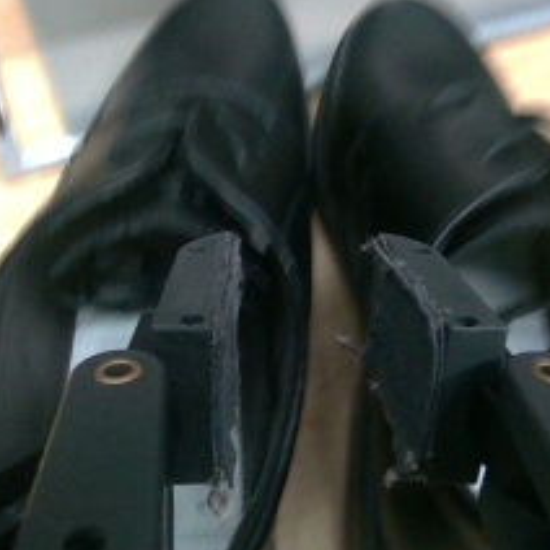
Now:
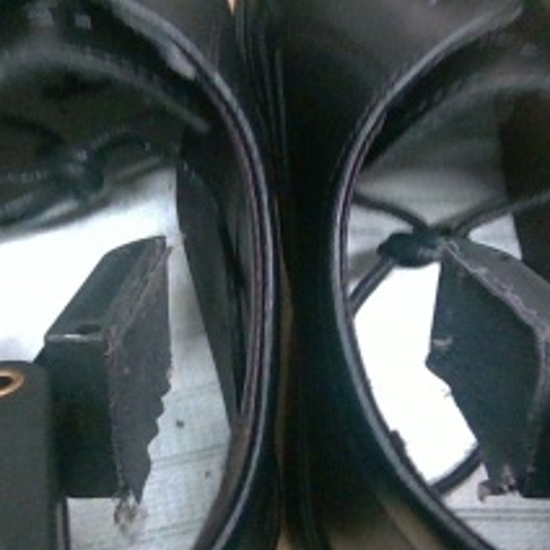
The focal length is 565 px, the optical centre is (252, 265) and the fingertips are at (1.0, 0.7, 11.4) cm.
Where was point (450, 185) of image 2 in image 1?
[497, 286]
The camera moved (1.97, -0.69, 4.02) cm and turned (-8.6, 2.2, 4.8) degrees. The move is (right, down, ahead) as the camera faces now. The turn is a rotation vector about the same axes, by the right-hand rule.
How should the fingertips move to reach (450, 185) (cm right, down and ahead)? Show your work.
Same point in image 1: (497, 286)
Lens distortion: small, but the parallax is too slight for a reliable depth
Estimated depth: about 20.1 cm
Right of the camera = (x - centre x) * depth / focal length = (450 - 252) * 20.1 / 565 = 7.0 cm
Down from the camera = (y - centre y) * depth / focal length = (185 - 265) * 20.1 / 565 = -2.8 cm
Offset = (right, down, depth) - fingertips = (7.0, -2.8, 20.1) - (1.0, 0.7, 11.4) = (6.0, -3.5, 8.7) cm
Is that point where the fingertips would close? no
